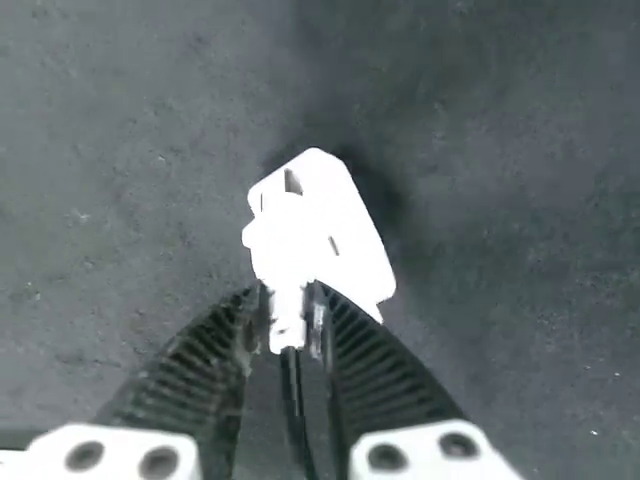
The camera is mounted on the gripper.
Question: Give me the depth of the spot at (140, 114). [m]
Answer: 0.148

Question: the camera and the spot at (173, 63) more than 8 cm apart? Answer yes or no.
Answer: yes

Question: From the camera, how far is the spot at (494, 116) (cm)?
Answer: 14.1

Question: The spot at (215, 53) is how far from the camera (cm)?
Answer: 13.8

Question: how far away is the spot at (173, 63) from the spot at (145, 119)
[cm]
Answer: 2.1

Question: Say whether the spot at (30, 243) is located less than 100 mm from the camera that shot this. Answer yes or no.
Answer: no

